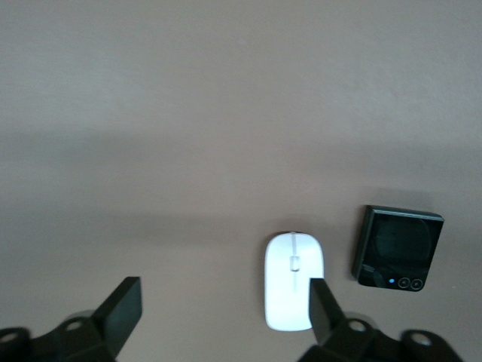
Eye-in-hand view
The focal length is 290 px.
Is the phone to your left, gripper-wise? Return a boolean.
false
What about the mouse, within 60 millimetres of the jaw tips? Return a boolean.
false
The phone — how far ahead of the fingertips along the approach axis? Use mm.
~124 millimetres
